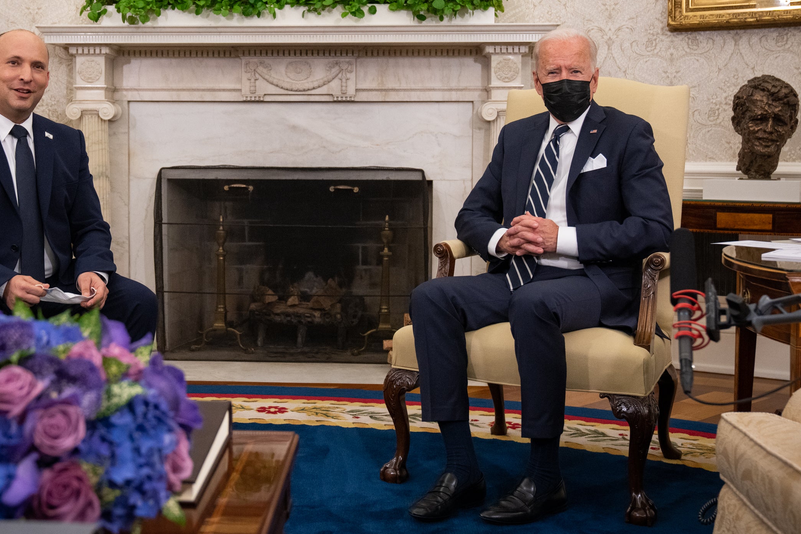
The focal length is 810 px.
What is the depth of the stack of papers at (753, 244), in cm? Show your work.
Opposite edges: (711, 243), (800, 245)
Actual size ≈ 26.5 cm
Size in pixels = √((800 - 711)² + (245 - 243)²) = 89 px
Distance from the camera = focal length · actual size / size in pixels = 810 · 26.5 / 89 = 241.2 cm
